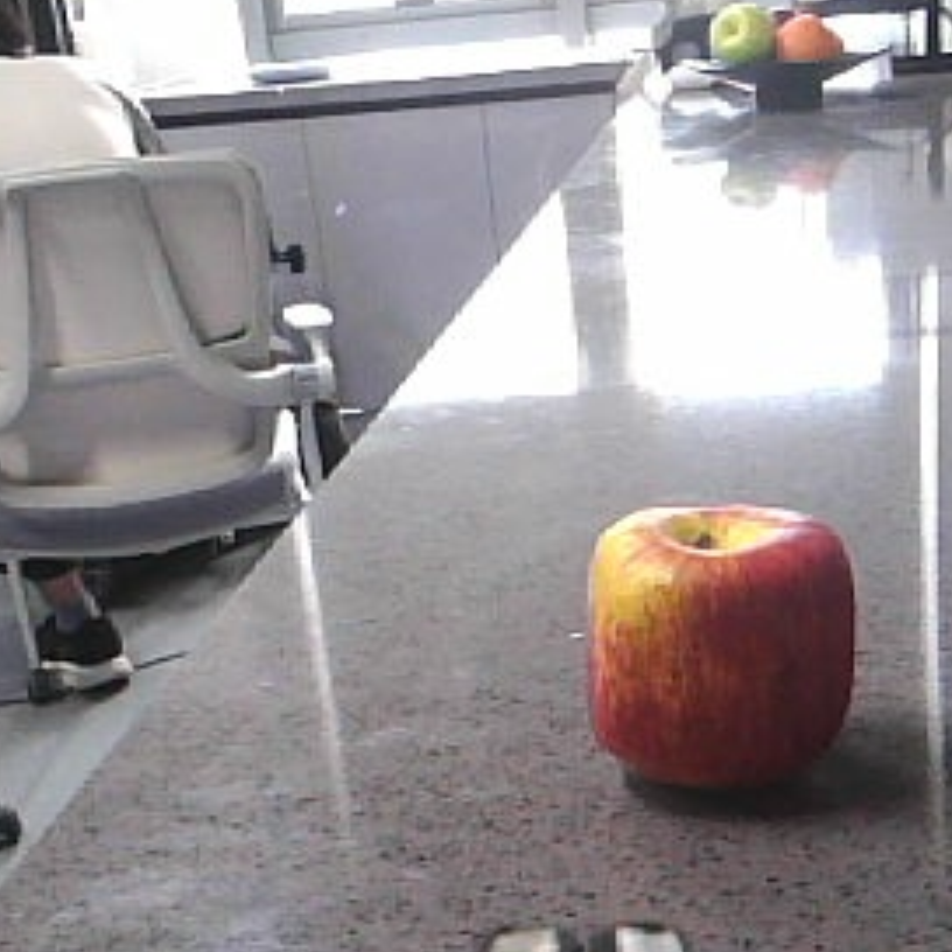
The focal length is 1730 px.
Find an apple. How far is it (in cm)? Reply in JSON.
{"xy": [726, 645], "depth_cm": 40.0}
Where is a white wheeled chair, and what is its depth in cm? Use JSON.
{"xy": [99, 323], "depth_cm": 211.9}
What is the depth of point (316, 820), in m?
0.437
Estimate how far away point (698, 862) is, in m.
0.397
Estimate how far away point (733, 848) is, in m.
0.401
